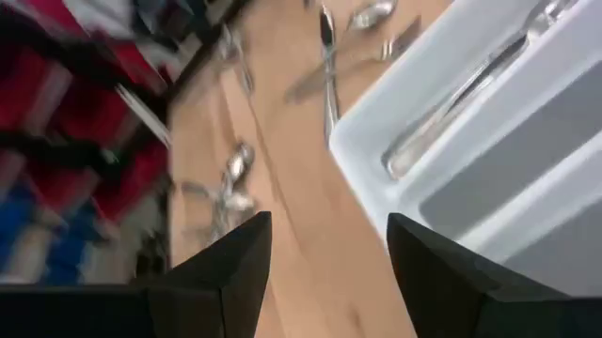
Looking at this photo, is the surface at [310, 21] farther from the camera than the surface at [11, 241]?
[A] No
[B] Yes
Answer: [A] No
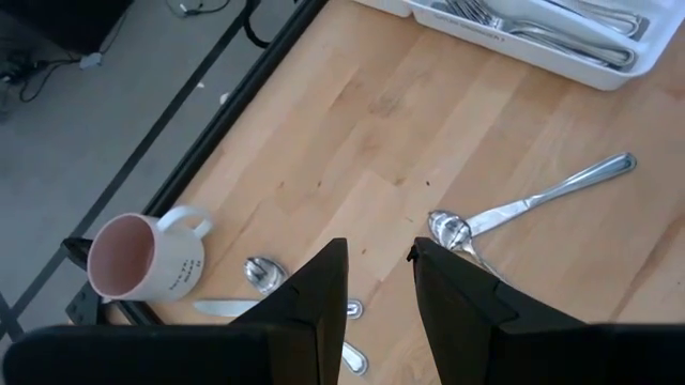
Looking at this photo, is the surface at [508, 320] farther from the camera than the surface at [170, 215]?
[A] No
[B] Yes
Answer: [A] No
